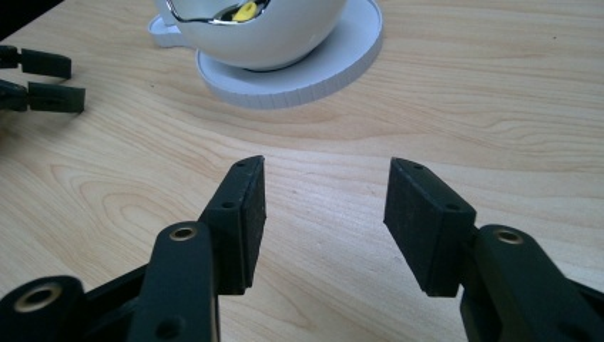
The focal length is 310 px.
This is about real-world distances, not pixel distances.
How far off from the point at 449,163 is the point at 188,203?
6.53 inches

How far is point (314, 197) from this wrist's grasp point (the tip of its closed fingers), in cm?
7.7

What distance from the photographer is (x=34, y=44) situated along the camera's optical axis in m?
0.407

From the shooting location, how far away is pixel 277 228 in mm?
181

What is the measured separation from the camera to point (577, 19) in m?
0.232

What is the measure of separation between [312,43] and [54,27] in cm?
42.4

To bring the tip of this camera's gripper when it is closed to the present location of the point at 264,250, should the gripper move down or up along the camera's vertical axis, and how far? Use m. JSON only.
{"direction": "down", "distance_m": 0.038}

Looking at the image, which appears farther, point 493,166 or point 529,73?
point 529,73

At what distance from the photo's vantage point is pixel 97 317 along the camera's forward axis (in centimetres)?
6.1

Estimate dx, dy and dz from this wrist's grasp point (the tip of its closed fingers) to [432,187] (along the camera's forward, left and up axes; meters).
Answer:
(-0.029, -0.026, 0.002)

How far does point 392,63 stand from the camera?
244 millimetres

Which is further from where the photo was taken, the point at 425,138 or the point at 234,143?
the point at 234,143

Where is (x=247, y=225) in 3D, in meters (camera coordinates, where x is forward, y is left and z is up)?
(0.077, 0.014, -0.014)

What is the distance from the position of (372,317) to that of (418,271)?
7.5 cm

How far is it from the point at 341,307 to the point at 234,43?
169 millimetres

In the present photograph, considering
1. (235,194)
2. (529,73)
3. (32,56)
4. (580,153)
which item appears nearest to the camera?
(235,194)

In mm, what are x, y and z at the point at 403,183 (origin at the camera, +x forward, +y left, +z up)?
(92, -31, -4)

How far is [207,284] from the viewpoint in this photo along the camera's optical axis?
0.055 m

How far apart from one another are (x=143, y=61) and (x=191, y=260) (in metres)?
0.327

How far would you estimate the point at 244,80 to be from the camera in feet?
0.813

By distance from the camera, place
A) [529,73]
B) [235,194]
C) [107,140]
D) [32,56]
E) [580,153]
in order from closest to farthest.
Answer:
[235,194]
[580,153]
[529,73]
[107,140]
[32,56]

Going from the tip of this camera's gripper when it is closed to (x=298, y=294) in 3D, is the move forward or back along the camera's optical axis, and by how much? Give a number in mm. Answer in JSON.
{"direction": "forward", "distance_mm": 45}

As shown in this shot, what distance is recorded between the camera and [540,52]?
0.722ft

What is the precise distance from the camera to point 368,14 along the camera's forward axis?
266 mm

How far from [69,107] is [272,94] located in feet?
0.636

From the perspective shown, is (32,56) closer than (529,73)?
No

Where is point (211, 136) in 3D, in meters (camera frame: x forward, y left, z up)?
(0.237, 0.069, 0.026)
